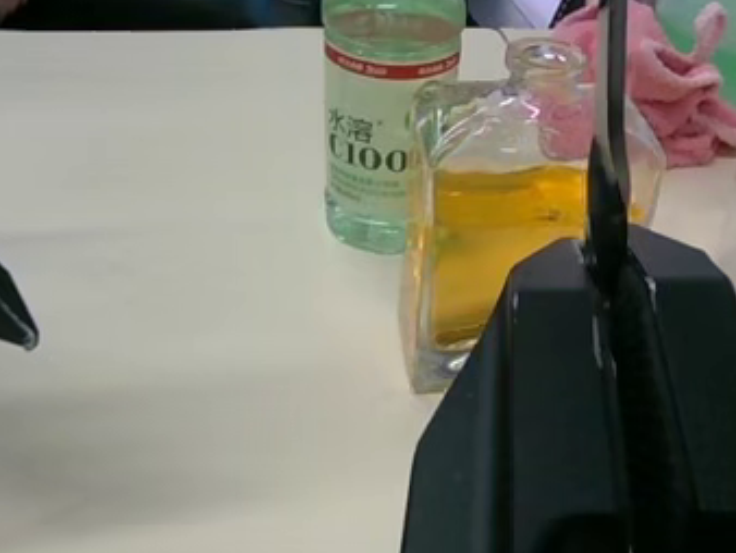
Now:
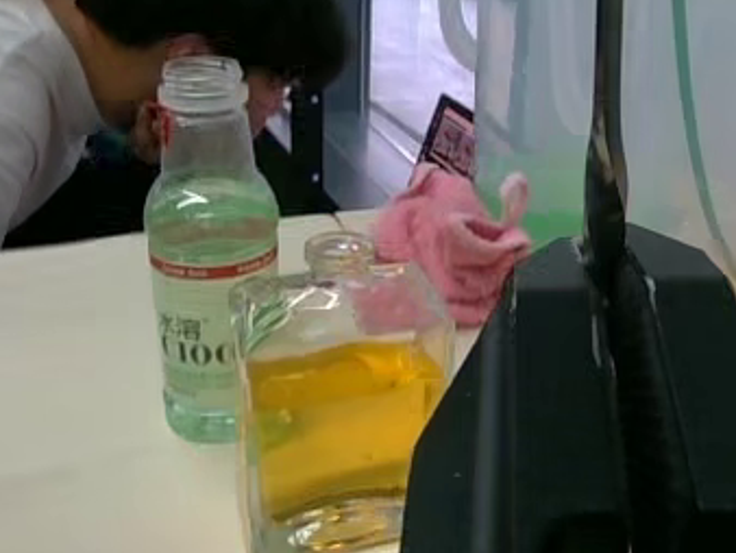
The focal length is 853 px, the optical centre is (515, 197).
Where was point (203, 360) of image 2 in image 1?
[372, 164]
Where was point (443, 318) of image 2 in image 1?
[651, 150]
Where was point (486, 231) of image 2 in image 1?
[676, 64]
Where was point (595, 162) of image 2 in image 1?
moved
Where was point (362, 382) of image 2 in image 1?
[552, 210]
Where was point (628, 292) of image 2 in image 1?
on the gripper
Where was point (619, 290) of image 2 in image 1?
on the gripper
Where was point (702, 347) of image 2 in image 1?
on the gripper
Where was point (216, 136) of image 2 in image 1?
out of view
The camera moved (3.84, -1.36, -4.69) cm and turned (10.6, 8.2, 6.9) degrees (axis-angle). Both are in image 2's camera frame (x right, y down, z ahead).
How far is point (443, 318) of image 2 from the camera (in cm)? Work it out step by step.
In image 1: (651, 150)
Lens distortion: small
With the camera's turn undone = (651, 150) rotated by (-10.6, -8.2, -6.9) degrees = (531, 299)
Disparity in x = 531 - 443 = 88 px
Pixels from centre = 531 - 515 = 16 px
Depth = (focal length × move right - pixels from centre × move ahead) / disparity = (853 × 3.84 - 16 × (-4.69)) / 88 = (3275.52 - (-75.04)) / 88 = 3350.56 / 88 = 38.1 cm
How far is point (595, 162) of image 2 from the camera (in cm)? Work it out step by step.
In image 1: it moved, so can't triangulate
Estimated depth ≈ 8.6 cm
